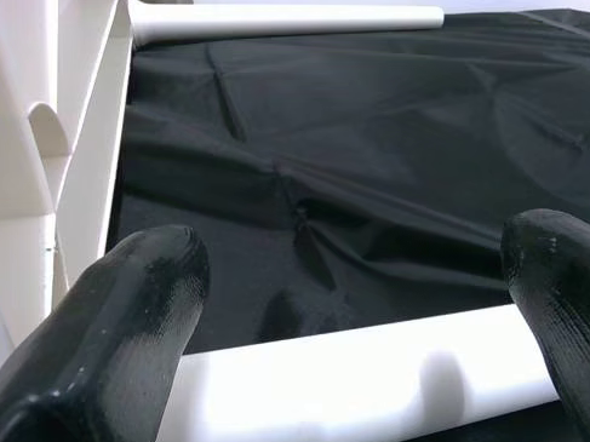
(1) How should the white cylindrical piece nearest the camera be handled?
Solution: It should be held firmly and evenly from opposite sides so that it does not roll or slip.
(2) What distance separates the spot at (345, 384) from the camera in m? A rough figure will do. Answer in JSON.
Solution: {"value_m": 0.14}
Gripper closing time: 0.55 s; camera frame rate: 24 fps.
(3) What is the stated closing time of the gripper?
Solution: The stated closing time of the gripper is 0.55 s.
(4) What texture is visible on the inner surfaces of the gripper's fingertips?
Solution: The fingertips show fine, closely spaced ridges.
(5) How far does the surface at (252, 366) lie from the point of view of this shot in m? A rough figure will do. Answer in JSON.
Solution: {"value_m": 0.14}
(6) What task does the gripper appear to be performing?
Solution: The gripper appears to be reaching to grasp, or to release, a smooth white cylindrical piece.
